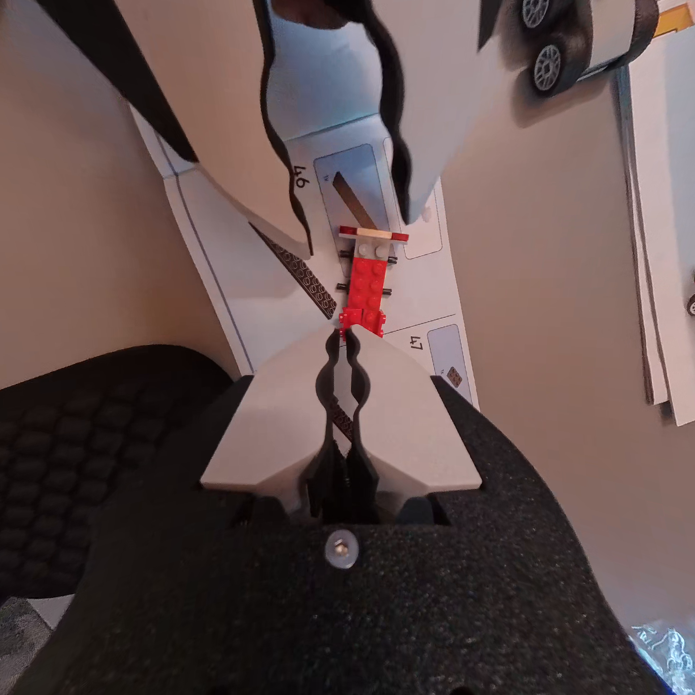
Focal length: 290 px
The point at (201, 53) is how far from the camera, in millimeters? 65 millimeters
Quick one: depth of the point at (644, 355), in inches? 6.6 inches
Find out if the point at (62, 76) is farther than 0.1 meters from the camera yes
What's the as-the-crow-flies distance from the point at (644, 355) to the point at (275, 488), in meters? 0.216 meters
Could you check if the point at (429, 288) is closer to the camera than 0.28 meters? yes
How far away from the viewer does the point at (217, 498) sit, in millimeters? 61 millimeters
